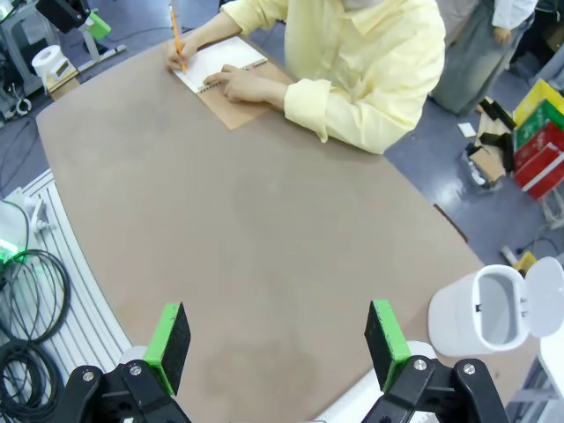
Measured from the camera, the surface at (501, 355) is 48.6 cm away.
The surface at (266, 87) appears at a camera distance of 63.0 cm.
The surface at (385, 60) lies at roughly 55.0 cm from the camera.
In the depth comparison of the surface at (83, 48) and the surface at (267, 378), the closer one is the surface at (267, 378).
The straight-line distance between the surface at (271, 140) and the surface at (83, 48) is 251.9 cm.
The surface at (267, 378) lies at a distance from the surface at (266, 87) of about 55.0 cm.
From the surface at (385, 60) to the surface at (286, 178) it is 30.7 cm.
